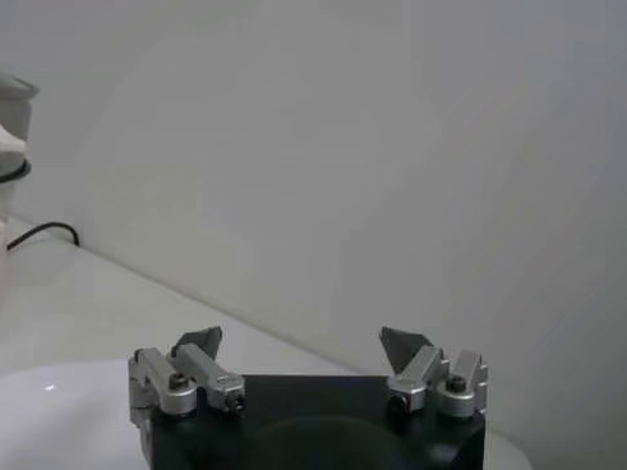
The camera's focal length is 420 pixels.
Does point (x=116, y=120) or point (x=386, y=96) sit farther from the camera?
A: point (x=386, y=96) B: point (x=116, y=120)
B
Estimate the distance from the camera to point (x=262, y=197).
A: 24 cm B: 6 cm C: 12 cm D: 50 cm
D
What's the distance to point (x=102, y=166) from the camera position?
A: 56 cm B: 40 cm
A
Which sits further from the lens, point (x=211, y=224) or point (x=107, y=369)?
A: point (x=211, y=224) B: point (x=107, y=369)
A
What's the z-distance of point (x=410, y=233) from the camera?
A: 83 cm B: 46 cm
B
How far off is point (x=262, y=197) from point (x=211, y=224)?
A: 8 cm B: 14 cm
A
